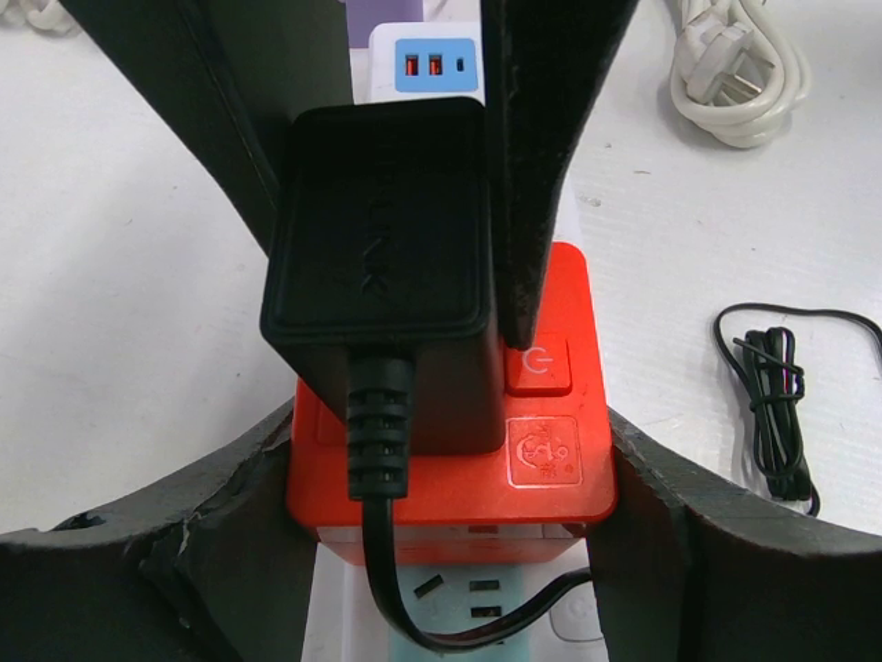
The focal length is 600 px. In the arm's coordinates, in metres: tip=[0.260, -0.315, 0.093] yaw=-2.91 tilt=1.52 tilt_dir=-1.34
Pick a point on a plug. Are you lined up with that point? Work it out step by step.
Plug: at (385, 235)
Where the gripper would land if it went straight down: (454, 411)
Error right in the image ≈ -0.003 m
Error up in the image ≈ -0.019 m (measured in the arm's xy plane; from this camera angle, the point appears above the landing spot)
Image right, in the arm's axes = (cos(yaw), sin(yaw)) = (cos(-2.91), sin(-2.91)) = (-0.973, -0.230)
Image up, in the arm's axes = (-sin(yaw), cos(yaw)) = (0.230, -0.973)
Move = error right * image right + error up * image up = -0.003 * (-0.973, -0.230) + (-0.019) * (0.230, -0.973) = (-0.001, 0.019) m
New position = tip + move = (0.260, -0.315) + (-0.001, 0.019) = (0.259, -0.296) m
Length of the move = sqrt((-0.001)^2 + 0.019^2) = 0.019 m
Lined up (within 0.02 m)? 0.019 < 0.02, so yes
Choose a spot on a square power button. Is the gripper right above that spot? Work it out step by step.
Square power button: at (539, 366)
Where the gripper would land if it went straight down: (454, 411)
Error right in the image ≈ 0.019 m
Error up in the image ≈ -0.008 m (measured in the arm's xy plane; from this camera angle, the point appears above the landing spot)
Image right, in the arm's axes = (cos(yaw), sin(yaw)) = (cos(-2.91), sin(-2.91)) = (-0.973, -0.230)
Image up, in the arm's axes = (-sin(yaw), cos(yaw)) = (0.230, -0.973)
Move = error right * image right + error up * image up = 0.019 * (-0.973, -0.230) + (-0.008) * (0.230, -0.973) = (-0.020, 0.003) m
New position = tip + move = (0.260, -0.315) + (-0.020, 0.003) = (0.240, -0.312) m
Length of the move = sqrt((-0.020)^2 + 0.003^2) = 0.02022 m
Lined up (within 0.02 m)? 0.02022 >= 0.02, so no
